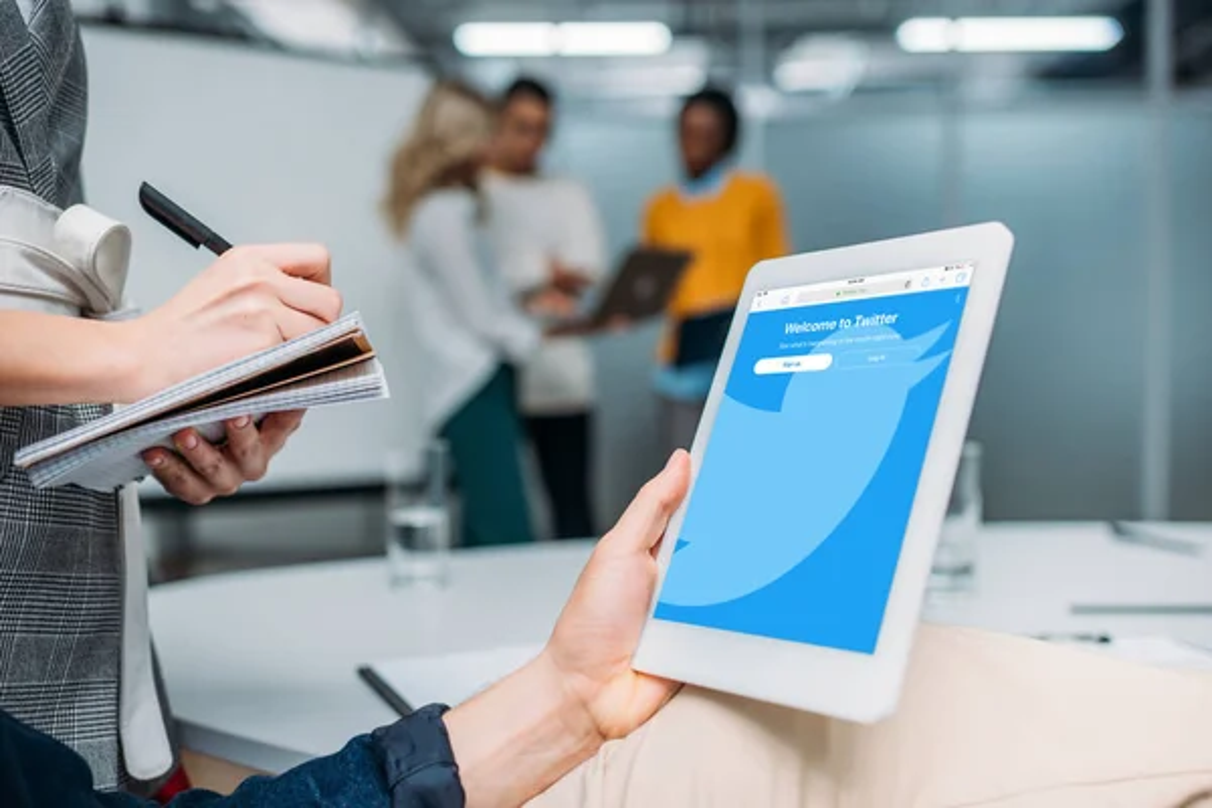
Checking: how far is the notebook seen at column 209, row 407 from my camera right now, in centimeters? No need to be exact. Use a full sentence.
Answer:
The camera is separated from the notebook seen at column 209, row 407 by 103cm.
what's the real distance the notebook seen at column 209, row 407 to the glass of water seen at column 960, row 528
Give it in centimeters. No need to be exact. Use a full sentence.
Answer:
The notebook seen at column 209, row 407 and the glass of water seen at column 960, row 528 are 78cm apart.
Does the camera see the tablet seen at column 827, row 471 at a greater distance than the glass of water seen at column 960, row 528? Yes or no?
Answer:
no
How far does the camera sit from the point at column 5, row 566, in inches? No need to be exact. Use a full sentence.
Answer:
The point at column 5, row 566 has a depth from the camera of 44in.
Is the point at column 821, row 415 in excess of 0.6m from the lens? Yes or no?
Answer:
yes
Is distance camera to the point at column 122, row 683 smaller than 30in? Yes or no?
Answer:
no
